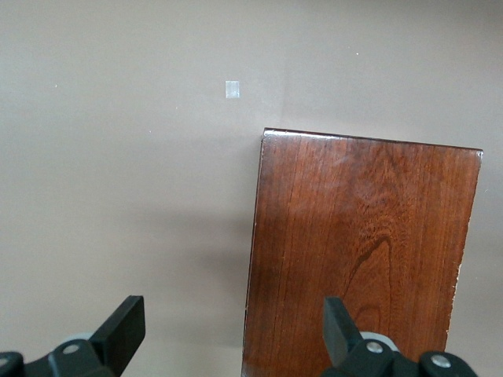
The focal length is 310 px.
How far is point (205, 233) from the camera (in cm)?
57.6
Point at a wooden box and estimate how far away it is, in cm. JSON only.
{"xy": [361, 251], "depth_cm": 36.7}
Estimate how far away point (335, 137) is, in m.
0.350
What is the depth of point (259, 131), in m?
0.552
